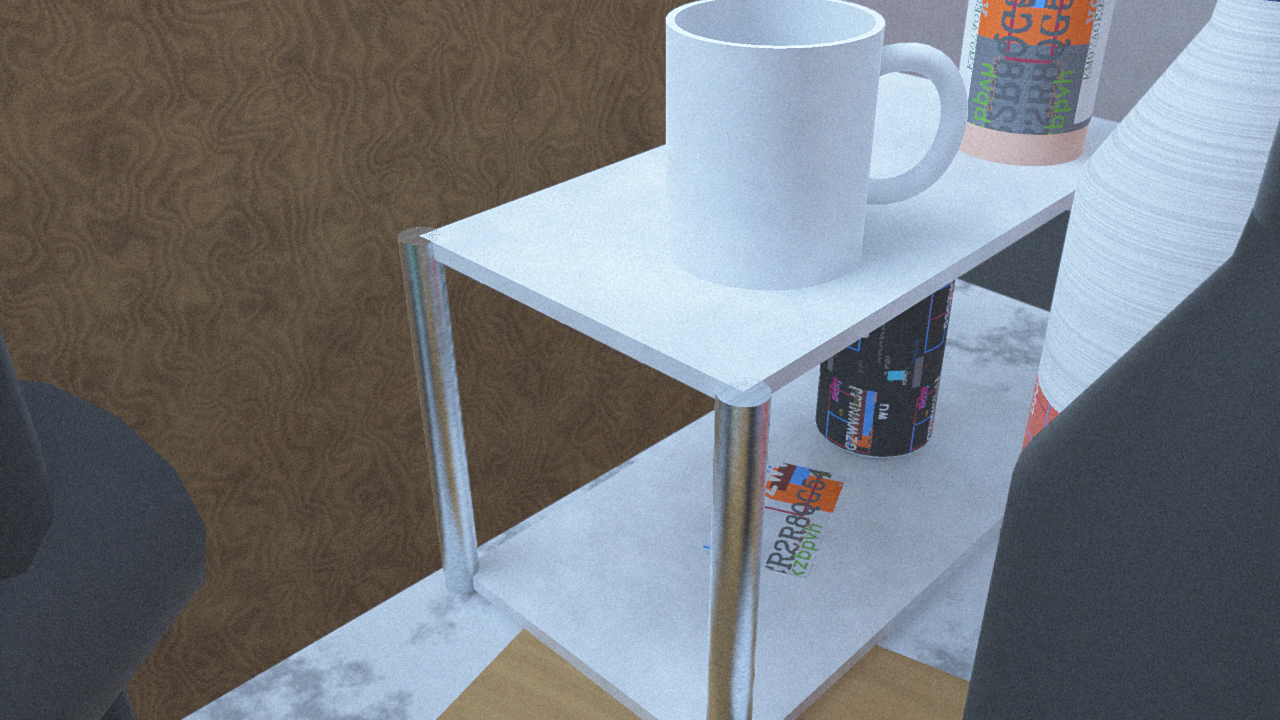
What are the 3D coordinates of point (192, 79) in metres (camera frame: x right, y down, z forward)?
(-0.234, -0.147, 0.572)

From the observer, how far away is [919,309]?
0.556m

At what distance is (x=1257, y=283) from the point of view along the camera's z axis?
17.9cm

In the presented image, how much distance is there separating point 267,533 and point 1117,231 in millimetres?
562

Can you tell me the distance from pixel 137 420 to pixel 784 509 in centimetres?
36.6

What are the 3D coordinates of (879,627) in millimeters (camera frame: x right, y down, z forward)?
(109, 122, 498)

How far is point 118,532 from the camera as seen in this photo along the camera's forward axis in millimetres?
252

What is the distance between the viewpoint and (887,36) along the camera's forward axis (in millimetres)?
3387

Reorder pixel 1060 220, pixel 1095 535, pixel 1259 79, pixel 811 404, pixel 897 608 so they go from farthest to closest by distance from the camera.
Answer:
pixel 1060 220
pixel 811 404
pixel 897 608
pixel 1259 79
pixel 1095 535

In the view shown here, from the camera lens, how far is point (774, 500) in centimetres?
57.7

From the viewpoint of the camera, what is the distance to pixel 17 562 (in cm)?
22.8

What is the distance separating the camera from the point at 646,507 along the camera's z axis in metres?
0.574

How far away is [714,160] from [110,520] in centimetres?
22.3

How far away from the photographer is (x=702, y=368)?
0.352m

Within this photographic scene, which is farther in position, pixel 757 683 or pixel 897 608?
pixel 897 608

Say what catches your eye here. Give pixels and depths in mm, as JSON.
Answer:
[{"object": "mug", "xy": [785, 137], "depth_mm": 369}]

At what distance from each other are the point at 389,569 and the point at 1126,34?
8.939 ft

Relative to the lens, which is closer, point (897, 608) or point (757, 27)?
point (757, 27)
